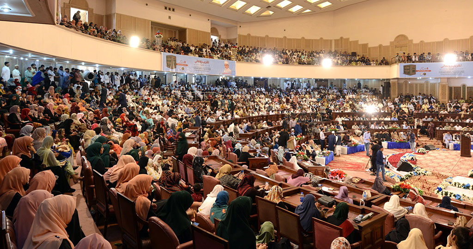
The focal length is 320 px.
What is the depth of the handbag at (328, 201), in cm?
539.6
